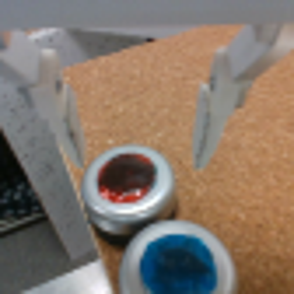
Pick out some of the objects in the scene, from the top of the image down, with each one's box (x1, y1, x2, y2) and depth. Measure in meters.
1. silver jar with blue lid: [80, 144, 175, 238]; 0.251 m
2. silver jar with blue lid: [119, 220, 238, 294]; 0.209 m

